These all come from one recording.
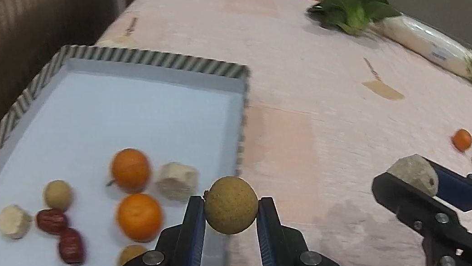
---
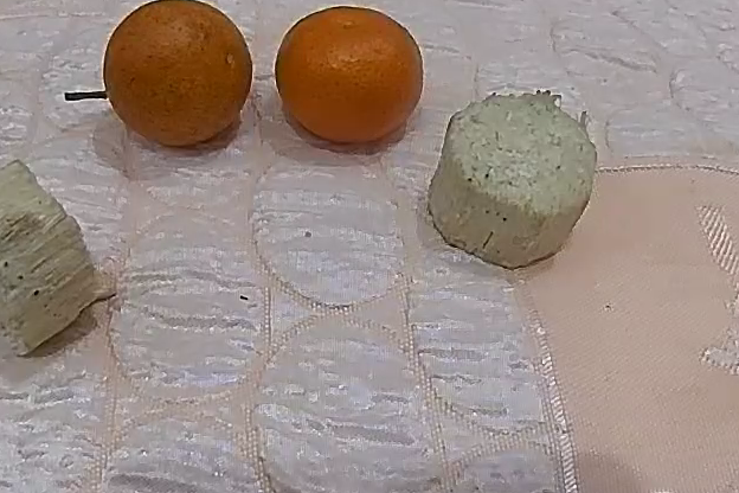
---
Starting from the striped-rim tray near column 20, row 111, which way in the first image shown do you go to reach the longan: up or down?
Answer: down
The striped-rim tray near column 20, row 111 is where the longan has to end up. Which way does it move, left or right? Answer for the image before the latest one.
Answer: left
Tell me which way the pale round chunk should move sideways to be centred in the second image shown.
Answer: left
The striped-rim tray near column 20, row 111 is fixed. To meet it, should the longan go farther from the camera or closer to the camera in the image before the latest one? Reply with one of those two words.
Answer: farther
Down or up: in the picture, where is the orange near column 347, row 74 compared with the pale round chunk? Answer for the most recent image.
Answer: up
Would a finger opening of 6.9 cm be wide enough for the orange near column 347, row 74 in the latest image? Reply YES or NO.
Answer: YES
